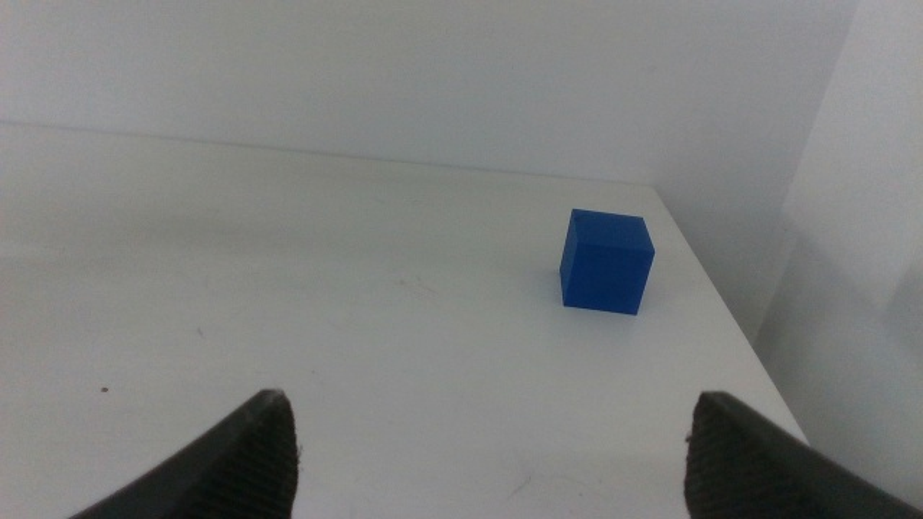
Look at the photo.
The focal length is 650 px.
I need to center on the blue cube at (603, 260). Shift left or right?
right
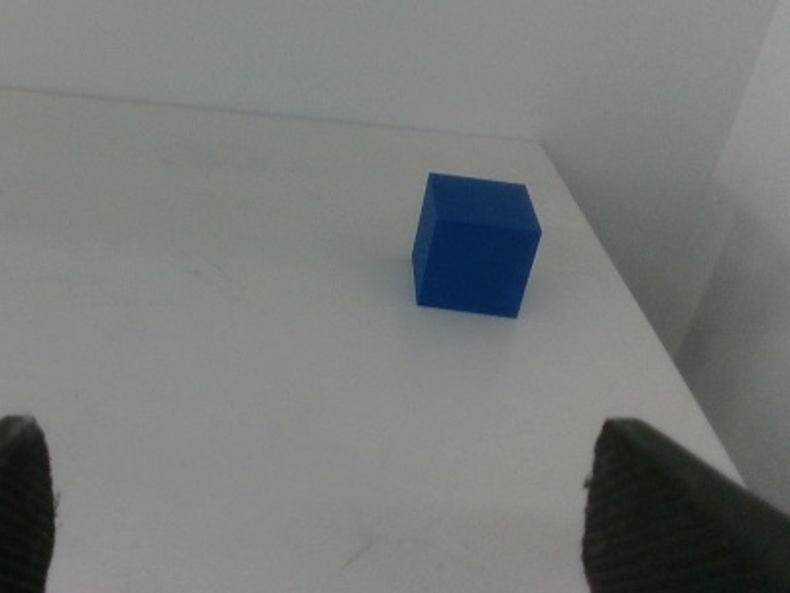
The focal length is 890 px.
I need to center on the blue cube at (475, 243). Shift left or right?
right
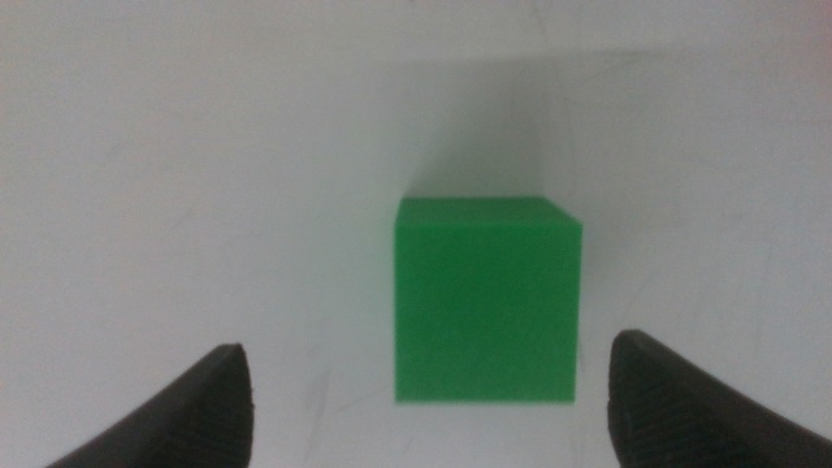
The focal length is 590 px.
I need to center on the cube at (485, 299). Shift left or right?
right
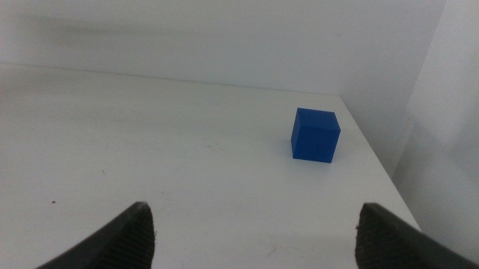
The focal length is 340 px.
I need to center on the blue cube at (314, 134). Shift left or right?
right
